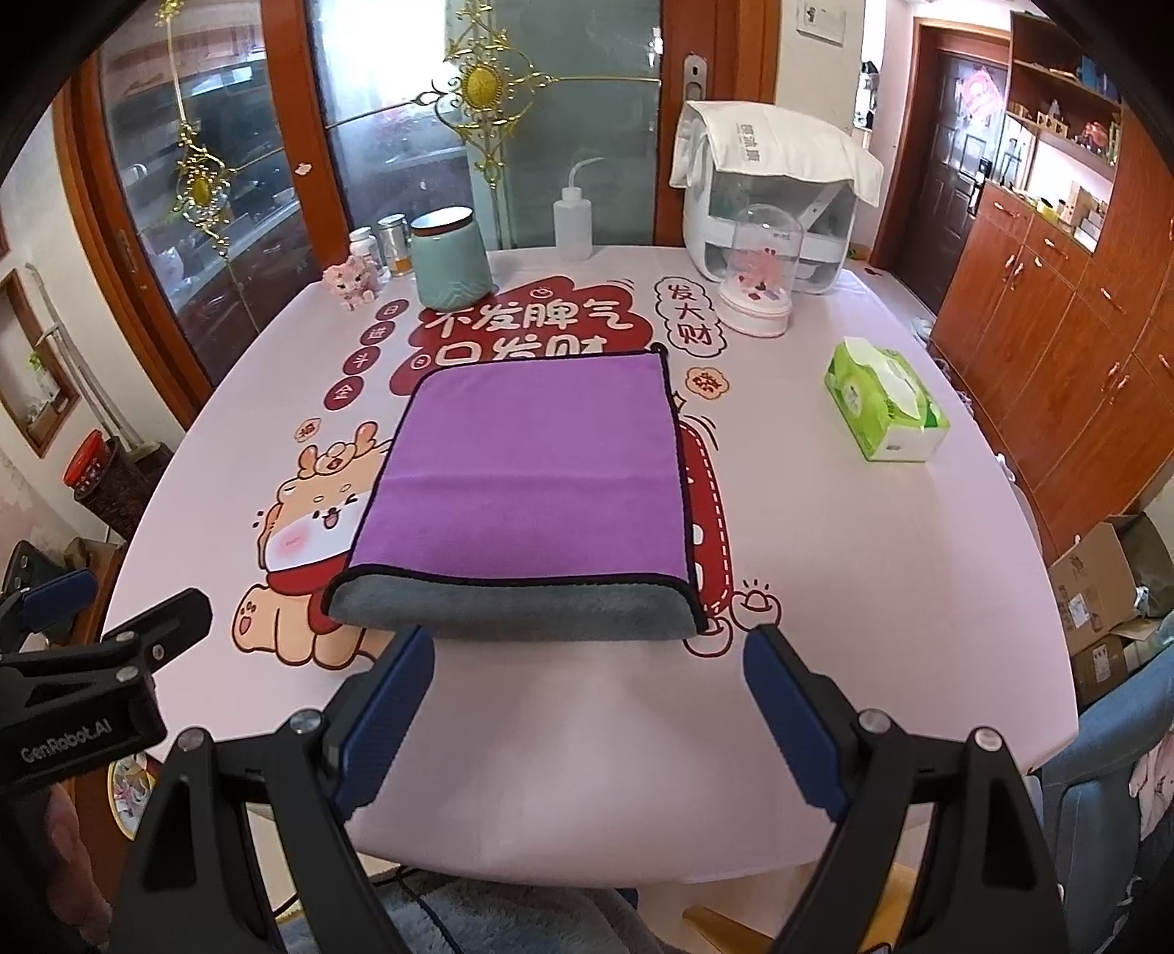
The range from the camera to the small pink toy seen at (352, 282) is 0.60 m.
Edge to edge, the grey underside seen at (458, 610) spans 0.04 m.
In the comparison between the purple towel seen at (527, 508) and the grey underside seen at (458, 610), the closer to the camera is the grey underside.
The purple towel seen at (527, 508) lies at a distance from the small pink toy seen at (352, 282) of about 0.55 m.
